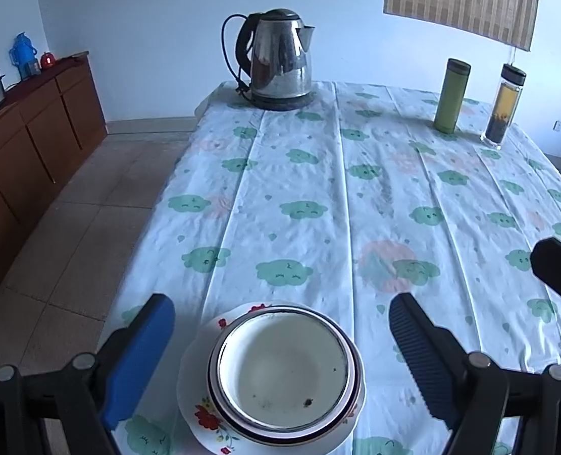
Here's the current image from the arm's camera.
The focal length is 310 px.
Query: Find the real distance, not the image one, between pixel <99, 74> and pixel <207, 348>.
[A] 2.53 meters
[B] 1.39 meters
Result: [A] 2.53 meters
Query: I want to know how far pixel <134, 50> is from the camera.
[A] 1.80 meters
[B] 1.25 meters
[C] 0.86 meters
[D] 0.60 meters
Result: [A] 1.80 meters
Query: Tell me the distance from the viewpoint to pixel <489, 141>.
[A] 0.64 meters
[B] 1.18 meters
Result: [A] 0.64 meters
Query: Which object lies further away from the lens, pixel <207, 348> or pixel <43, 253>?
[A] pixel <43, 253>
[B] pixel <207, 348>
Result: [A] pixel <43, 253>
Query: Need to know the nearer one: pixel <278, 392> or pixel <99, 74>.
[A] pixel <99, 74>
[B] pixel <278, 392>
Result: [B] pixel <278, 392>
